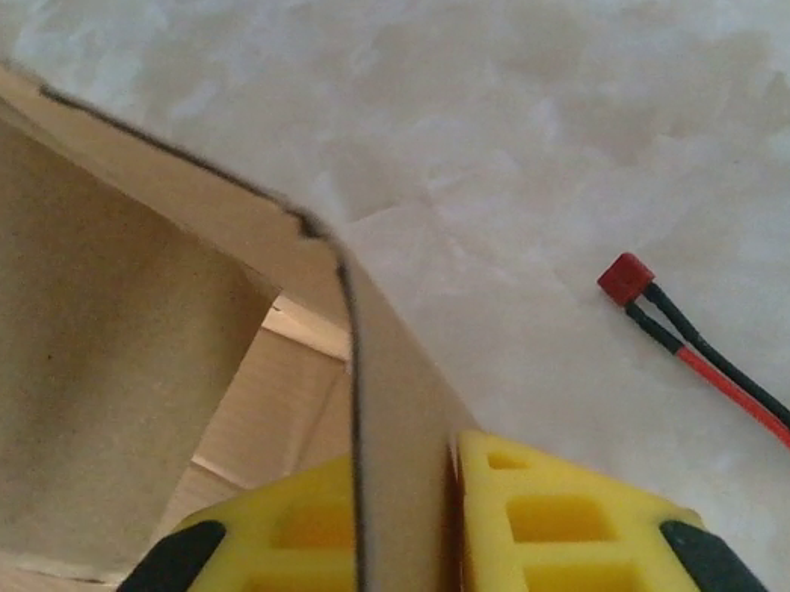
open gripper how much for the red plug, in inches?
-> 0.5 in.
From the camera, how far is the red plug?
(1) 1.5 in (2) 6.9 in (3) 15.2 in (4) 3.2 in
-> 2
